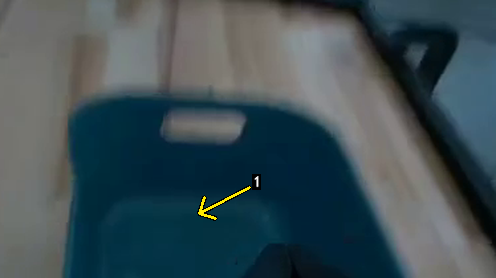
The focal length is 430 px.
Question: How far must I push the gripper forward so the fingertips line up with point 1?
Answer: about 15.9 cm

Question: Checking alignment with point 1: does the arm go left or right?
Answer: left

